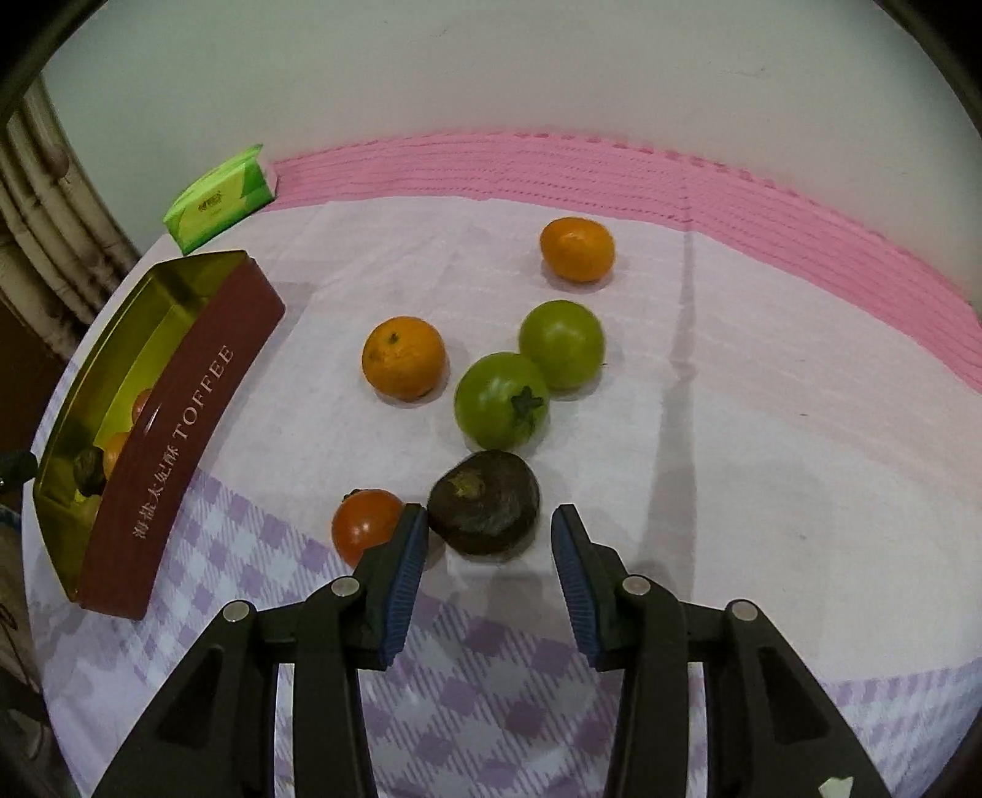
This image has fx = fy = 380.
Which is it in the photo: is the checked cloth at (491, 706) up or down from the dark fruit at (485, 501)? Down.
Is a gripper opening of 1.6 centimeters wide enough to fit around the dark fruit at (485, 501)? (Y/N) N.
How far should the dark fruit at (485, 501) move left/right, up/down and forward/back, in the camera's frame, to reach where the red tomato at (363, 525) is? Left 4.1 centimeters, down 1.2 centimeters, forward 1.0 centimeters.
